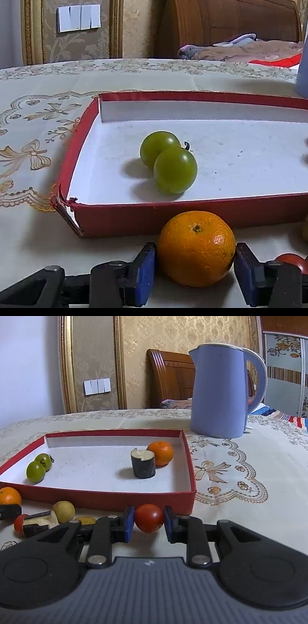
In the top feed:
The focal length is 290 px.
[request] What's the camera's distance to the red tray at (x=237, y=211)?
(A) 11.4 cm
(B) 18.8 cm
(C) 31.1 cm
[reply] B
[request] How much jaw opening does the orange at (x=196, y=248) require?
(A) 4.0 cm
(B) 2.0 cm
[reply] A
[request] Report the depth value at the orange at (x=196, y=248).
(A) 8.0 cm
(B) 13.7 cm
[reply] B
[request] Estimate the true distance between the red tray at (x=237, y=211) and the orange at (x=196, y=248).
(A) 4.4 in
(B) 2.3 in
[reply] B
